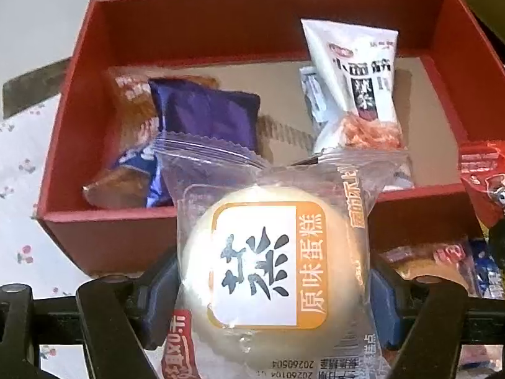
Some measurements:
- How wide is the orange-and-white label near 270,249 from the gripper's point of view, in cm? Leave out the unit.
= 3.0
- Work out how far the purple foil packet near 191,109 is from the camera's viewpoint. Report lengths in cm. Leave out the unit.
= 27.5
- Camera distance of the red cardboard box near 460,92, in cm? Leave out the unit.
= 33.4
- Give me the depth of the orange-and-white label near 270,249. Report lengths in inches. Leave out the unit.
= 4.7
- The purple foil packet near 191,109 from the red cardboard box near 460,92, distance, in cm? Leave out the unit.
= 20.2
